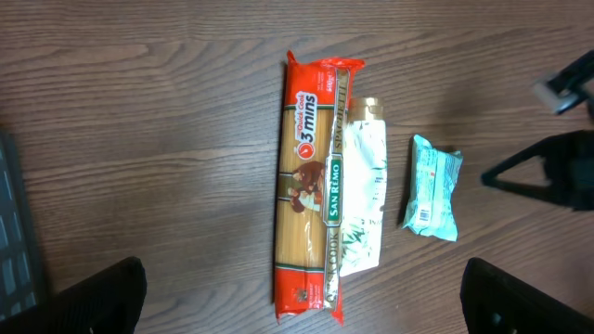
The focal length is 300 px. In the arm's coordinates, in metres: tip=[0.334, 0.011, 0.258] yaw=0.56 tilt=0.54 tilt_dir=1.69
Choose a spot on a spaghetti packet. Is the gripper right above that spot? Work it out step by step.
Spaghetti packet: at (318, 79)
Spot straight below the gripper: (241, 201)
Offset right in the image ≈ 0.079 m
Offset up in the image ≈ 0.138 m
Image right, in the arm's axes = (cos(yaw), sin(yaw)) = (cos(0.56), sin(0.56)) = (0.847, 0.531)
Image up, in the arm's axes = (-sin(yaw), cos(yaw)) = (-0.531, 0.847)
Move = offset right · image right + offset up · image up = 0.079 · (0.847, 0.531) + 0.138 · (-0.531, 0.847) = (-0.006, 0.159) m
Target = tip + move = (0.334, 0.011) + (-0.006, 0.159) = (0.328, 0.170) m
Distance to move = √((-0.006)² + 0.159²) = 0.159 m
Lined up (within 0.02 m)? 0.159 ≥ 0.02, so no
